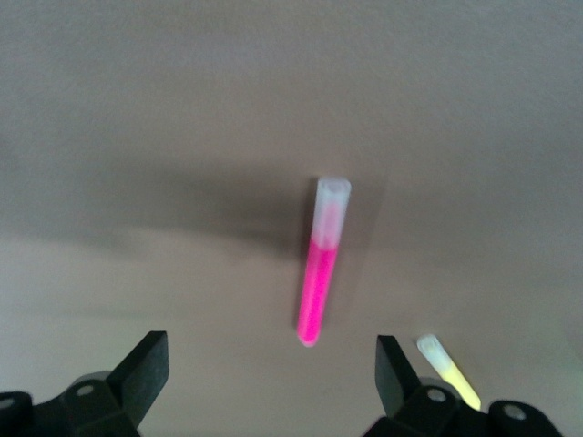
**Question:** From where the camera is, is the surface at column 235, row 82 the more distant one compared to the magenta-pink pale-capped marker @ column 320, row 273?
**Answer:** no

**Question:** For this image, determine the depth of the surface at column 176, row 366. Round it. Say it as you would aloud.
**Answer:** twenty-nine centimetres

**Question:** Depth-wise, the surface at column 168, row 91 or the surface at column 353, row 381: which comes first?
**Answer:** the surface at column 168, row 91

**Question:** So how far away from us is the surface at column 247, row 70 in this picture? Round it. Say it as you would aloud.
**Answer:** fourteen centimetres

**Question:** So which is further, the surface at column 44, row 24 or the surface at column 567, row 150?
**Answer:** the surface at column 567, row 150

